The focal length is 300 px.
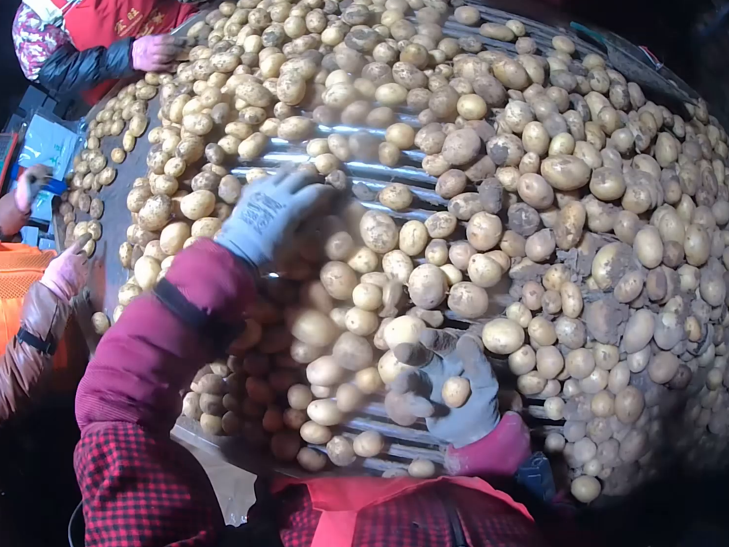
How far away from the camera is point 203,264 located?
0.829 feet

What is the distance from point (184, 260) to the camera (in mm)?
253

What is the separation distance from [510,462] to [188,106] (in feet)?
2.235

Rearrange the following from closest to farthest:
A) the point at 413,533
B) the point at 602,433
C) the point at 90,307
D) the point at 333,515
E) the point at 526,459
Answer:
the point at 413,533 → the point at 333,515 → the point at 526,459 → the point at 602,433 → the point at 90,307

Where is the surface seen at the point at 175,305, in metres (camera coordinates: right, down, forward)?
(-0.174, 0.029, 0.239)

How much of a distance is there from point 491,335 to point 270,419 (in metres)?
0.321

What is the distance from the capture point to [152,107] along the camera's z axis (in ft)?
1.651

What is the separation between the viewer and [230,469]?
0.573 meters

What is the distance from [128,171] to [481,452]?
810 mm

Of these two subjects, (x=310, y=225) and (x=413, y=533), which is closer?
(x=413, y=533)

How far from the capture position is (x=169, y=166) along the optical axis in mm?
365

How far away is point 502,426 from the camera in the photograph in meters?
0.278

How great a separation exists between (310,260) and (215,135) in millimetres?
278

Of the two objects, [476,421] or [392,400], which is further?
[392,400]

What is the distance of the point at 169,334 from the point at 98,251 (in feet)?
1.647

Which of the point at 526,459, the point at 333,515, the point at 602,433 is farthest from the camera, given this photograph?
the point at 602,433

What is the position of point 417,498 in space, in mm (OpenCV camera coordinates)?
(44, 187, 198)

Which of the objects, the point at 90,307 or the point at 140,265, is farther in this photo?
the point at 90,307

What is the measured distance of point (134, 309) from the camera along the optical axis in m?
0.217

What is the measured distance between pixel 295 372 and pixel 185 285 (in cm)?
20.4

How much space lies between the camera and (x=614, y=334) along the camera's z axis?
265mm

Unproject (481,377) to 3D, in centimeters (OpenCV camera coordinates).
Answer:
(11.4, 10.1, 26.8)

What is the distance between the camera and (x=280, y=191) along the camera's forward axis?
31.3 centimetres
